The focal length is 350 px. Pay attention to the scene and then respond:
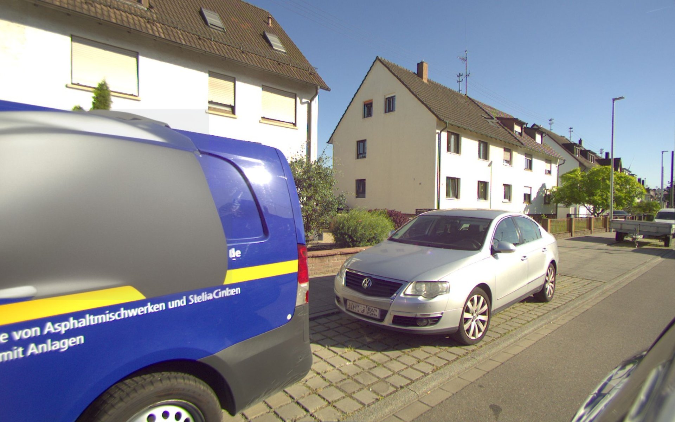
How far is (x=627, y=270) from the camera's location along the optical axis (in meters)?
8.59

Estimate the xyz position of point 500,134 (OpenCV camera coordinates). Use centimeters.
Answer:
(1185, -491, 2468)

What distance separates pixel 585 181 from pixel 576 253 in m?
22.6

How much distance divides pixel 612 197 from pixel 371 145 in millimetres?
20602

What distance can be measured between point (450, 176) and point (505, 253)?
714 inches

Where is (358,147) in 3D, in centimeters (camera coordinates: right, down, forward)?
(187, -412, 2532)

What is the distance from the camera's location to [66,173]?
147cm

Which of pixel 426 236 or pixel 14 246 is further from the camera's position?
pixel 426 236

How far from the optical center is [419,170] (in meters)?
21.1

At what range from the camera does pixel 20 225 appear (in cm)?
134

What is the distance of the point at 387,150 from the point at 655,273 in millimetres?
16032

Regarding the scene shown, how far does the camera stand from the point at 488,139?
24.3 m

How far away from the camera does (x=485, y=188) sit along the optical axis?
24.9 m

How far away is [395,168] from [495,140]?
824 cm

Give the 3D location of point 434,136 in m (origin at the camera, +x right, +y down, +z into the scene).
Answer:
(5.89, -3.96, 20.32)

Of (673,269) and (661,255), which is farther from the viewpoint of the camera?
(661,255)

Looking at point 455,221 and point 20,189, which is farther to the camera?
point 455,221

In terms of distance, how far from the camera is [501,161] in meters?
25.7

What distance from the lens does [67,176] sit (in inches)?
57.5

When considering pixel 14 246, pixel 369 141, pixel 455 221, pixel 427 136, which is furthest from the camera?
pixel 369 141

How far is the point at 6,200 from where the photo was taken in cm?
133

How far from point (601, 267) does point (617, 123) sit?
20144mm

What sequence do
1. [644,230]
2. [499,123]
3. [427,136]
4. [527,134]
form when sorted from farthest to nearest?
[527,134] > [499,123] > [427,136] > [644,230]
